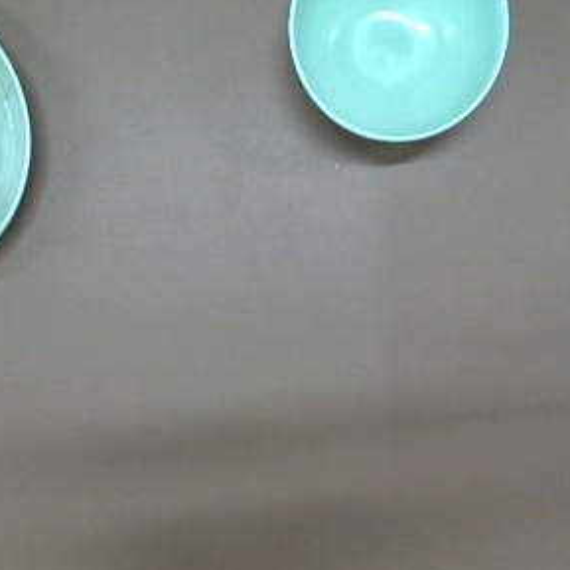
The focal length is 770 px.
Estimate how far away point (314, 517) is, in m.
0.564
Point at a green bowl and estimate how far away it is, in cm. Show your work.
Location: (401, 2)
Endpoints: (288, 30), (507, 30)
Apparent size = 507 - 288 = 219 px
Actual size ≈ 13.5 cm
Distance from the camera = focal length × actual size / apparent size = 770 × 13.5 / 219 = 47.5 cm
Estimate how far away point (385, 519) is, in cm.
56.4
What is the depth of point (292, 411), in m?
0.552
